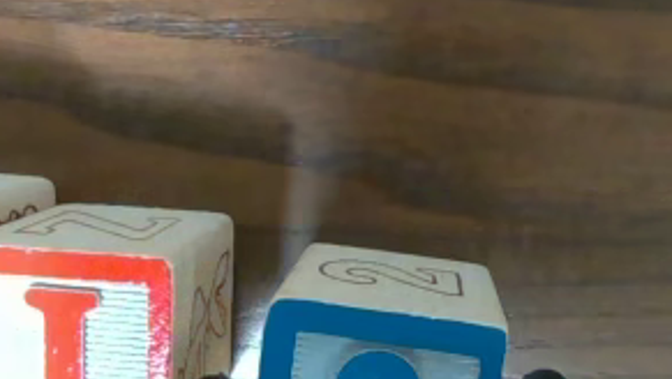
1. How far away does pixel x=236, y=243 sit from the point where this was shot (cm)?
around 12.4 centimetres
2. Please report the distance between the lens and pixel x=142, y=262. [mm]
around 95 millimetres
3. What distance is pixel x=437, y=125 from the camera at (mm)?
around 117 millimetres
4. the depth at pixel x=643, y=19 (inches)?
around 4.4 inches
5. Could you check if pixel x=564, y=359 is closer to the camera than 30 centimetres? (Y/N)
Y
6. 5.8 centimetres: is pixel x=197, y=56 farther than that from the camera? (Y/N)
Y
